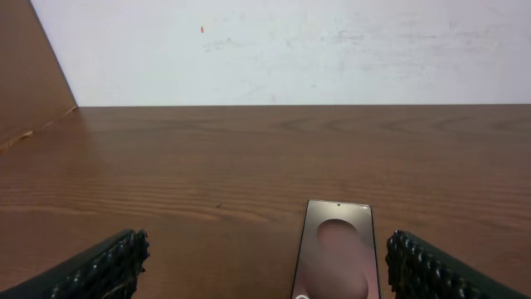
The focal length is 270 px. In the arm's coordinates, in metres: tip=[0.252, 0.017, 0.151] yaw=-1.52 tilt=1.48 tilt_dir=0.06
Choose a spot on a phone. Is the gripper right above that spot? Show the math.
Phone: pixel (337, 248)
Where the gripper would land: below the picture
Error right in the picture ≈ 0.065 m
Error up in the picture ≈ 0.116 m
Picture right, in the arm's axes = (cos(yaw), sin(yaw)) = (cos(-1.52), sin(-1.52)) = (0.051, -0.999)
Picture up, in the arm's axes = (-sin(yaw), cos(yaw)) = (0.999, 0.051)
Move = error right × picture right + error up × picture up = 0.065 × (0.051, -0.999) + 0.116 × (0.999, 0.051) = (0.119, -0.059) m
Target = tip + move = (0.252, 0.017) + (0.119, -0.059) = (0.371, -0.042) m
Distance to move = √(0.119² + (-0.059)²) = 0.133 m
Lined up (within 0.02 m)? 0.133 ≥ 0.02, so no
